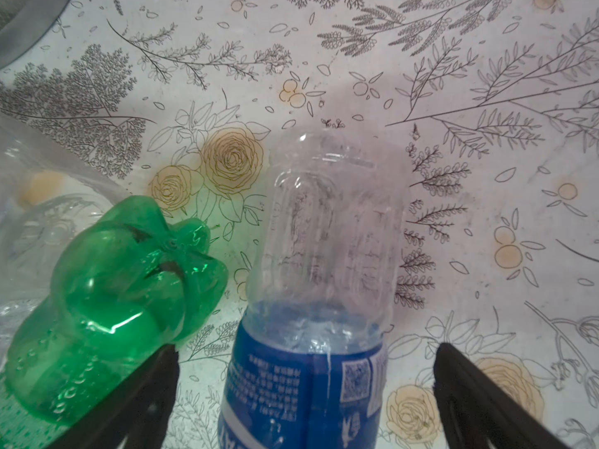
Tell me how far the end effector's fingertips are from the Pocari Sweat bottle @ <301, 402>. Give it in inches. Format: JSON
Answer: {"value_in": 0.4}
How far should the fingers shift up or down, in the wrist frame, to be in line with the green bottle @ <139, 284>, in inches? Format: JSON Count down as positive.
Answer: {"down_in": -0.7}
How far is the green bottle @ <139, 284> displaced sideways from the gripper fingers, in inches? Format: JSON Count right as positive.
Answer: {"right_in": -2.3}
